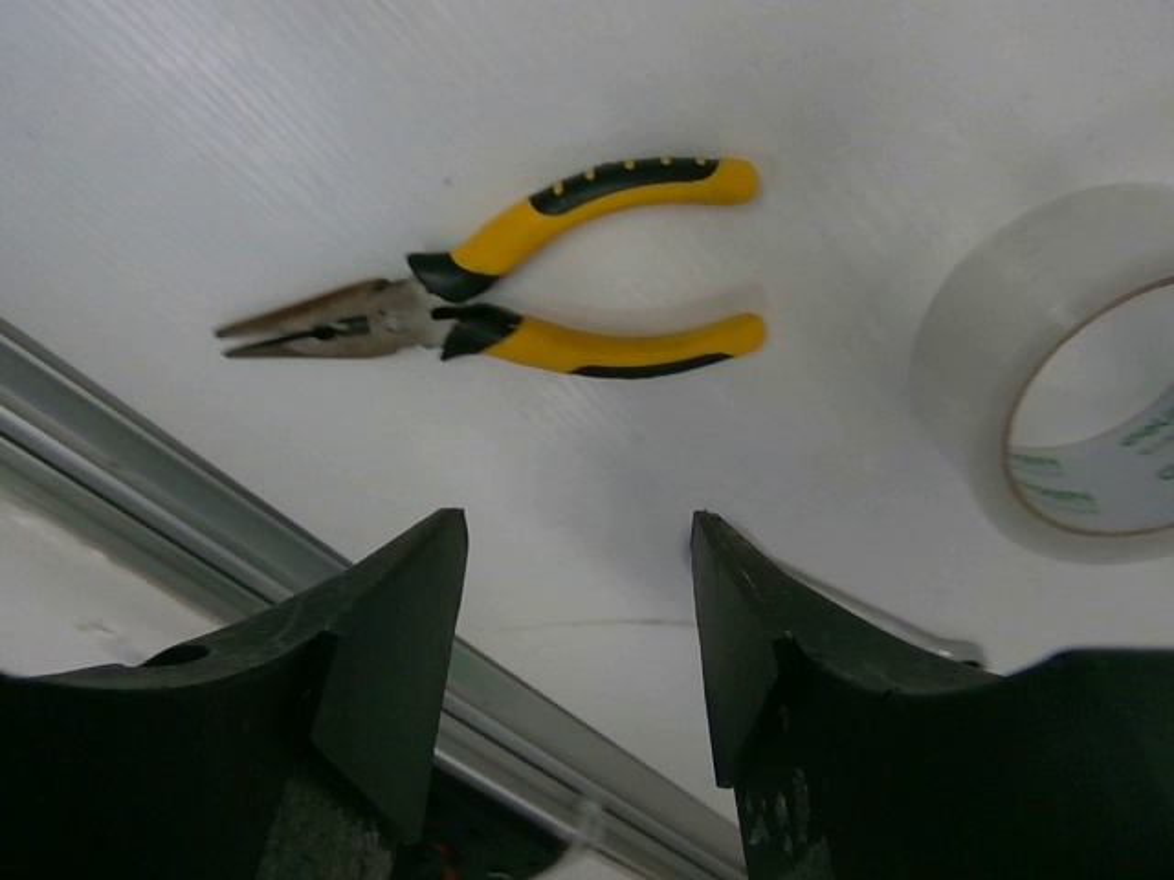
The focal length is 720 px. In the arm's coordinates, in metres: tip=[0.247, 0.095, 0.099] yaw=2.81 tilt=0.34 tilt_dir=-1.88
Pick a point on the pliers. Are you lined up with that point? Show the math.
Pliers: pixel (369, 319)
Going straight down, the gripper lands at: (588, 370)
Error right in the picture ≈ -0.064 m
Error up in the picture ≈ 0.014 m
Picture right, in the arm's axes = (cos(yaw), sin(yaw)) = (cos(2.81), sin(2.81)) = (-0.946, 0.326)
Picture up, in the arm's axes = (-sin(yaw), cos(yaw)) = (-0.326, -0.946)
Move = error right · picture right + error up · picture up = -0.064 · (-0.946, 0.326) + 0.014 · (-0.326, -0.946) = (0.056, -0.034) m
Target = tip + move = (0.247, 0.095) + (0.056, -0.034) = (0.303, 0.061) m
Distance to move = √(0.056² + (-0.034)²) = 0.066 m
Lined up (within 0.02 m)? 0.066 ≥ 0.02, so no
